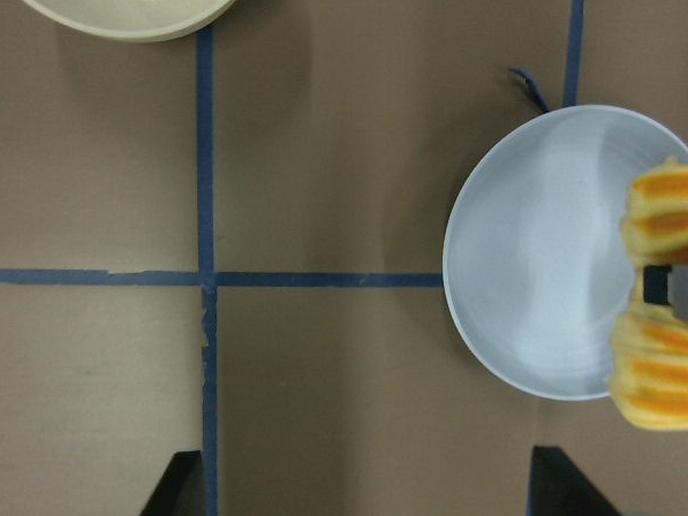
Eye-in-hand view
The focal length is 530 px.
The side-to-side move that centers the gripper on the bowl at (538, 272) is 13.9 centimetres right.
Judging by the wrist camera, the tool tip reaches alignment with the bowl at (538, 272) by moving up.
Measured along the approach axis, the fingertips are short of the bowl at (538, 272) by 22.3 centimetres.
